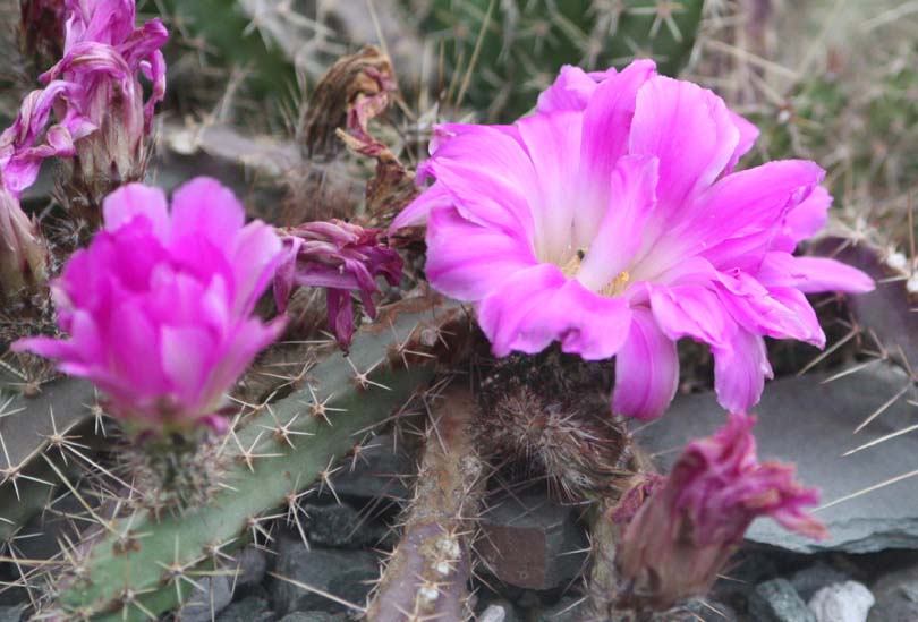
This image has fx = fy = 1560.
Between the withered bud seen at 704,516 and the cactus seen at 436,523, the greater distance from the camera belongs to the cactus.
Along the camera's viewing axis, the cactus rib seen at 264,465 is 30.1cm out.
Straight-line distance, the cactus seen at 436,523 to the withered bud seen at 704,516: 6.6cm.
